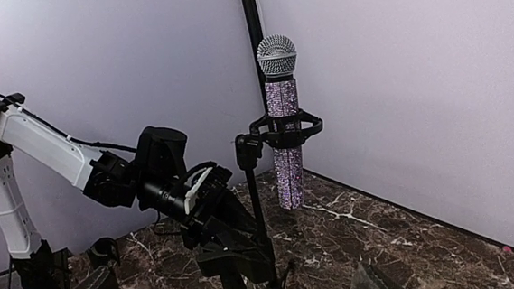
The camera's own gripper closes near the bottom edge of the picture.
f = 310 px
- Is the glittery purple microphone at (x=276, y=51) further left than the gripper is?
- no
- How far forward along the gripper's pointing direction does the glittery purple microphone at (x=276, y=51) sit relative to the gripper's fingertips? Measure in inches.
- about 12.1 in
